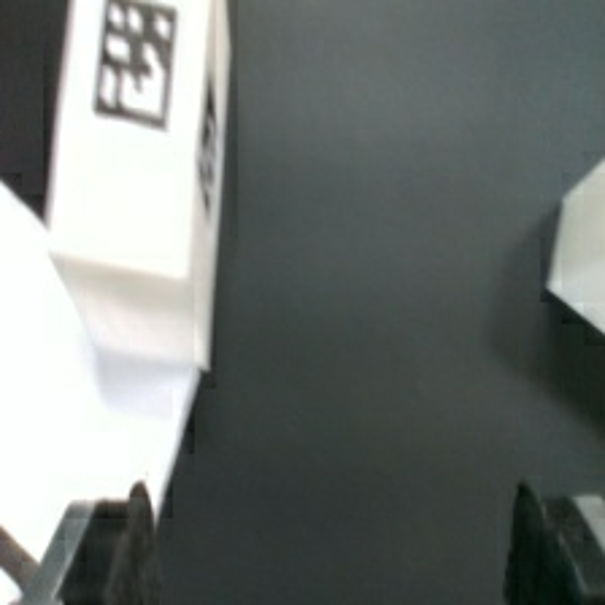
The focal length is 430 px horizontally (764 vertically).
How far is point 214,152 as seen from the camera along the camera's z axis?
137 mm

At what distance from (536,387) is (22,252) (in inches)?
6.85

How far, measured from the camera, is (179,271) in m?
0.111

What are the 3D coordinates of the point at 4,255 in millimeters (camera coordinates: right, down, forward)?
(-102, -8, 144)

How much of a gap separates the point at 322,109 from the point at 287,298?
0.136 feet

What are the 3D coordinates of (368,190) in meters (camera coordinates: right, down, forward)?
(0.022, -0.021, 0.151)

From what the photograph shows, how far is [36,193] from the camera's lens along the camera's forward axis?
147 mm

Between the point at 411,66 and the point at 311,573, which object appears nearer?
the point at 311,573

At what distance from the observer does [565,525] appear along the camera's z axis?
0.072 m

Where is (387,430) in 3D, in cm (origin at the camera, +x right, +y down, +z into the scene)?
(2.7, 2.5, 14.0)

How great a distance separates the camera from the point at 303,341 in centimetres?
14.3

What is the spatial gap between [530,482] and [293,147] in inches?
3.99

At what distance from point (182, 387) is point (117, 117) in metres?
0.051

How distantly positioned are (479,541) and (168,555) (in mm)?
98

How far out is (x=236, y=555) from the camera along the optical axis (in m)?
0.134

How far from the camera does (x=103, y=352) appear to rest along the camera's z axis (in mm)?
141

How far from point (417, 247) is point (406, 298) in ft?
0.037

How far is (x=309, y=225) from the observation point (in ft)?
0.487

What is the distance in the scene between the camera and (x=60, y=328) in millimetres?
141
